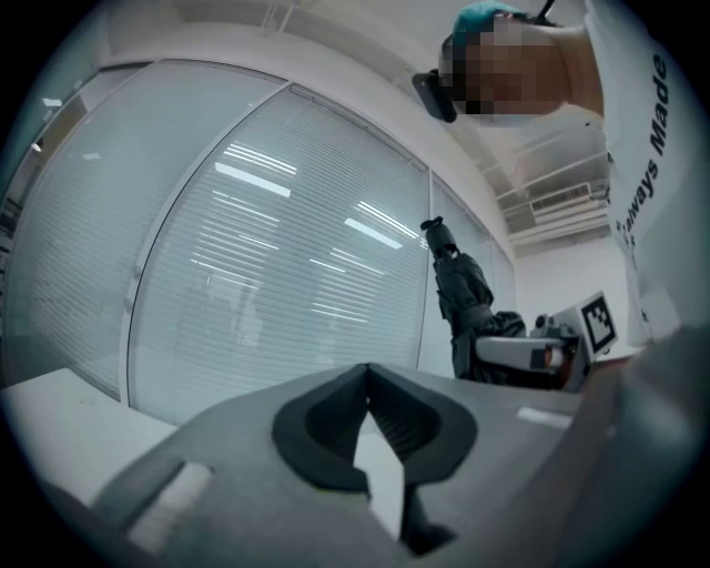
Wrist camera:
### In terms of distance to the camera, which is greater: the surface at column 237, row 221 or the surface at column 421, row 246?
surface at column 421, row 246

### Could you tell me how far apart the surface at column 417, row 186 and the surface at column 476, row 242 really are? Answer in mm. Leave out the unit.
1008

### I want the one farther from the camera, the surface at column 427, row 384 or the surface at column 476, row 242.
surface at column 476, row 242

